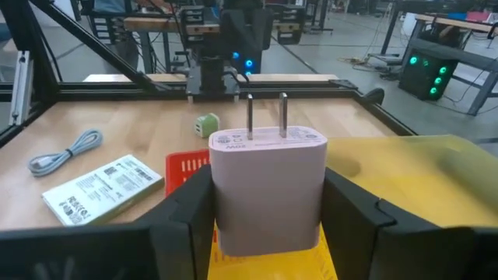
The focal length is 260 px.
In 'the small green charger block at pixel (206, 127) is ___ the camera than the pale pink plug adapter', which phrase, closer to or farther from, would make the sentence wrong?
(a) farther from
(b) closer to
-> (b)
With view-space z negative in front of the camera, would the small green charger block at pixel (206, 127) or the pale pink plug adapter have a z of smaller magnitude? Pick the pale pink plug adapter or the small green charger block at pixel (206, 127).
(a) the pale pink plug adapter
(b) the small green charger block
-> (a)
